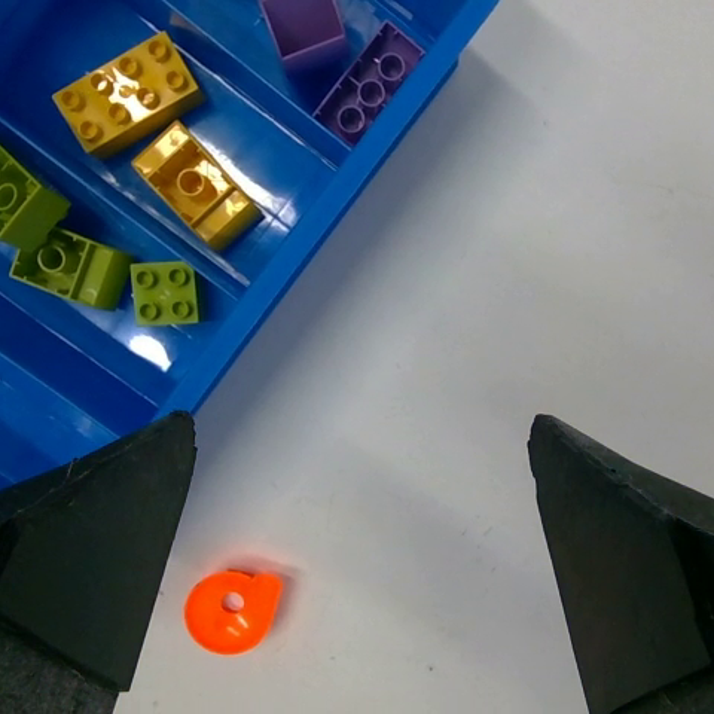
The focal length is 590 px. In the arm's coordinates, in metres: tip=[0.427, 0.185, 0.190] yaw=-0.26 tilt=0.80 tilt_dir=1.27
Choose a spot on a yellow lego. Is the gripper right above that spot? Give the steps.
Yellow lego: pixel (142, 89)
Spot straight below the gripper: (359, 363)
Gap right in the picture ≈ -0.105 m
Gap up in the picture ≈ 0.135 m
Picture right, in the arm's axes = (cos(yaw), sin(yaw)) = (cos(-0.26), sin(-0.26)) = (0.966, -0.257)
Picture up, in the arm's axes = (-sin(yaw), cos(yaw)) = (0.257, 0.966)
Move = gap right * picture right + gap up * picture up = -0.105 * (0.966, -0.257) + 0.135 * (0.257, 0.966) = (-0.067, 0.157) m
Target = tip + move = (0.427, 0.185) + (-0.067, 0.157) = (0.360, 0.342) m
Length of the move = sqrt((-0.067)^2 + 0.157^2) = 0.171 m
Lined up (within 0.02 m)? 0.171 >= 0.02, so no
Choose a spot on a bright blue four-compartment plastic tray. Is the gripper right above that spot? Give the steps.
Bright blue four-compartment plastic tray: pixel (9, 409)
Spot straight below the gripper: (359, 363)
Gap right in the picture ≈ -0.190 m
Gap up in the picture ≈ -0.025 m
Picture right, in the arm's axes = (cos(yaw), sin(yaw)) = (cos(-0.26), sin(-0.26)) = (0.966, -0.257)
Picture up, in the arm's axes = (-sin(yaw), cos(yaw)) = (0.257, 0.966)
Move = gap right * picture right + gap up * picture up = -0.190 * (0.966, -0.257) + (-0.025) * (0.257, 0.966) = (-0.190, 0.025) m
Target = tip + move = (0.427, 0.185) + (-0.190, 0.025) = (0.237, 0.210) m
Length of the move = sqrt((-0.190)^2 + 0.025^2) = 0.192 m
Lined up (within 0.02 m)? 0.192 >= 0.02, so no
